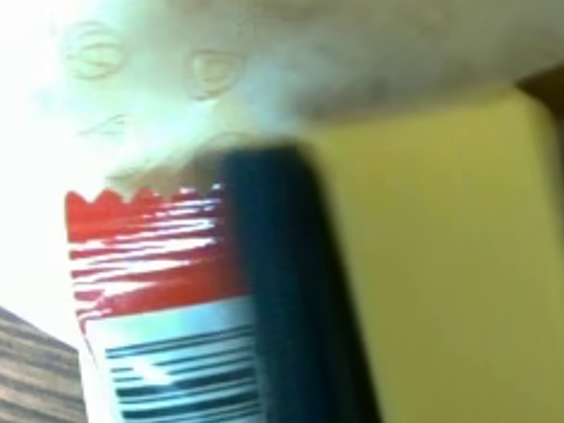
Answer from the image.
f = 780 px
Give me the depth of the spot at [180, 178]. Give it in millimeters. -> 60 mm
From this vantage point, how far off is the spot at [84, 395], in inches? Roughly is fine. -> 5 in
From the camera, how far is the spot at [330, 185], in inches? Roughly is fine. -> 2 in
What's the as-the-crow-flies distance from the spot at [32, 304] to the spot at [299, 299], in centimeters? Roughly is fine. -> 8 cm
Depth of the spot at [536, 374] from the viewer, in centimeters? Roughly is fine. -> 5 cm
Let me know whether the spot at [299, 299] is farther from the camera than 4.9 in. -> no
